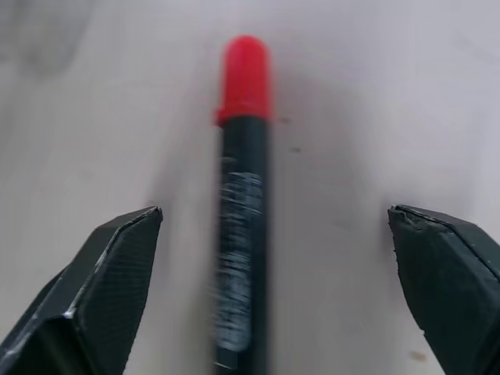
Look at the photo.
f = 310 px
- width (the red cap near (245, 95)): 0.6 in.
